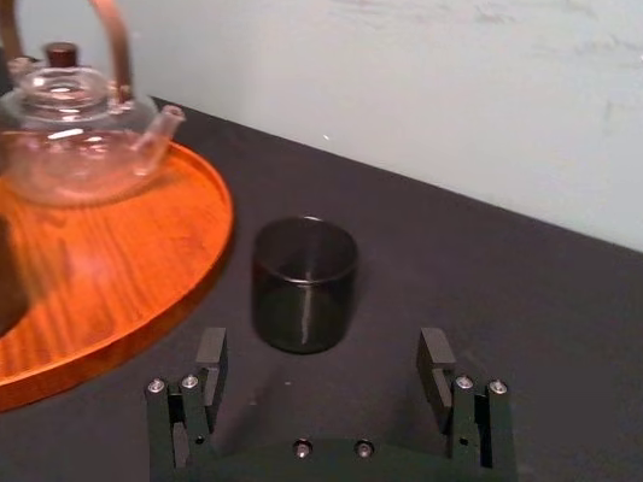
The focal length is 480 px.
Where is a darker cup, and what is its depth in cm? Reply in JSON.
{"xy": [305, 258], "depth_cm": 32.5}
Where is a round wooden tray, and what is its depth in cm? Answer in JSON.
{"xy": [115, 271], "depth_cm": 33.2}
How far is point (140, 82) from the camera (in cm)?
66.4
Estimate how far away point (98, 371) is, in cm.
26.2
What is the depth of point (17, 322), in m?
0.29
